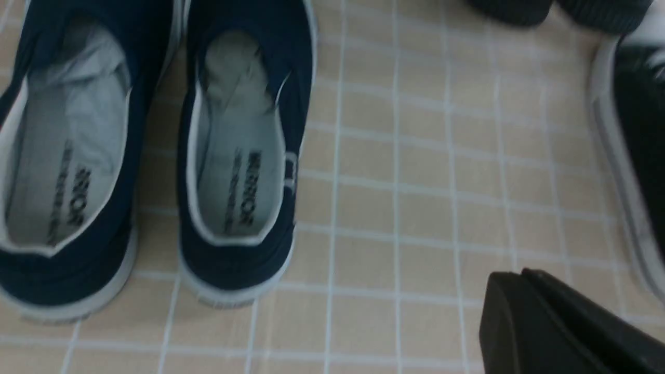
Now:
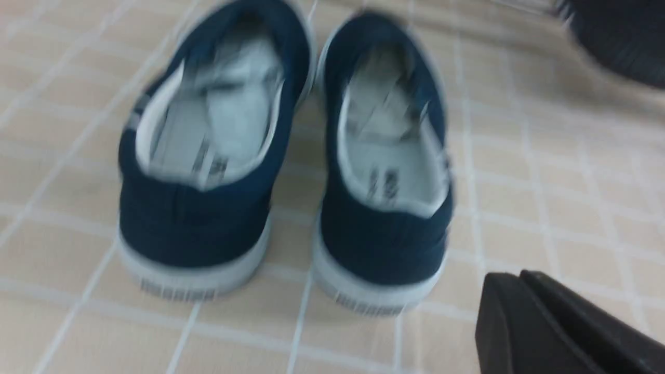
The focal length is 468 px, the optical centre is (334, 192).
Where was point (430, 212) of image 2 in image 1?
[258, 241]
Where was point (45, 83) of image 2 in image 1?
out of view
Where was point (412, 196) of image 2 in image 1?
[272, 181]
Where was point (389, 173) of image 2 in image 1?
[253, 155]
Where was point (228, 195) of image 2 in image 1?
[78, 250]
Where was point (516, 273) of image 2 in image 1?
[365, 232]
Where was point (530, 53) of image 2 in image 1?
out of view
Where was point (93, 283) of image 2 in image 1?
out of view
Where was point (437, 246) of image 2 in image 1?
[275, 253]
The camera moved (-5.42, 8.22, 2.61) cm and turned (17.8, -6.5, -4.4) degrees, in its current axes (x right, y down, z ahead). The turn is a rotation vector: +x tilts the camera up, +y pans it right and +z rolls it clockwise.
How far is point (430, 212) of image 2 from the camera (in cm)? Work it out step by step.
Match in image 1: (258, 241)
Lens distortion: small
Without the rotation = (258, 241) rotated by (-17.8, 6.5, 4.4) degrees = (298, 392)
Disparity in y = 392 - 212 = 180 px
Pixels from centre = 392 - 192 = 200 px
Depth = (focal length * move down - pixels from centre * move ahead) / disparity = (468 * 8.22 - 200 * 2.61) / 180 = (3846.96 - 522) / 180 = 3324.96 / 180 = 18.5 cm
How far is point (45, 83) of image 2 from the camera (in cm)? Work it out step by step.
Match in image 1: out of view, so can't triangulate
Depth: about 30.0 cm
